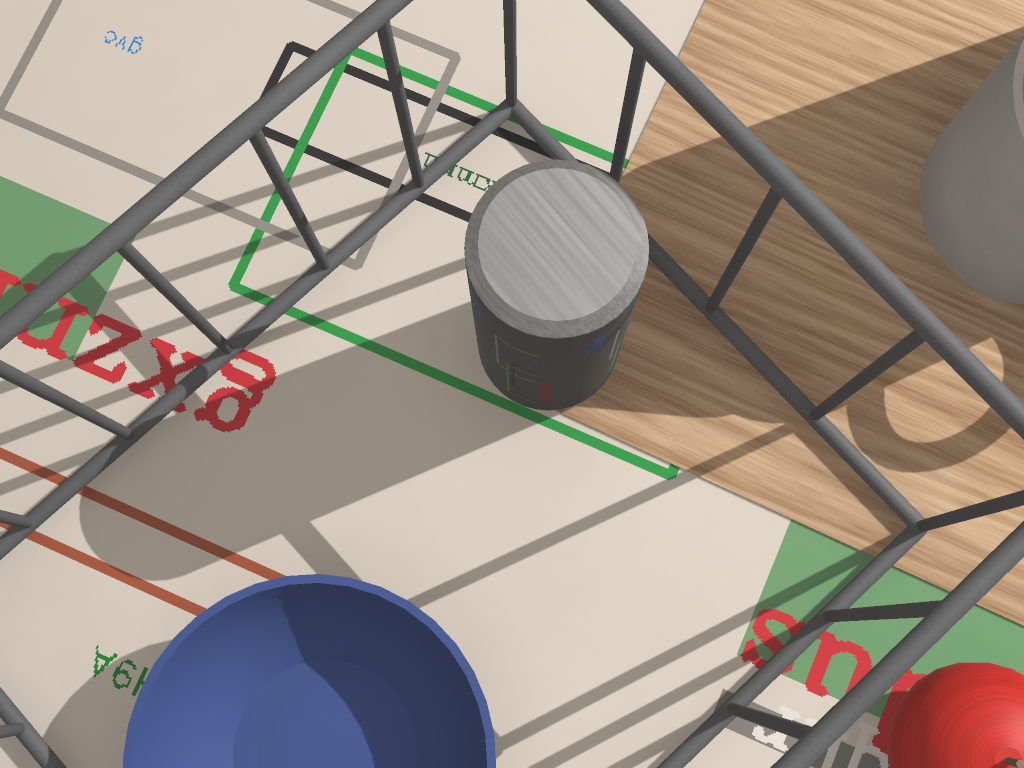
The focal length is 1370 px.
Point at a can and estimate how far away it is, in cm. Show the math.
Pixel: (553, 280)
Opposite edges: (465, 255), (632, 311)
Span in pixels = √((632 - 465)² + (311 - 255)²) = 176 px
Real span ≈ 5.0 cm
Depth = focal length × real span / span in pixels = 1370 × 5.0 / 176 = 38.9 cm
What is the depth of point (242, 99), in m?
0.540
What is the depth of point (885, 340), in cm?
51.9
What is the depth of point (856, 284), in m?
0.524
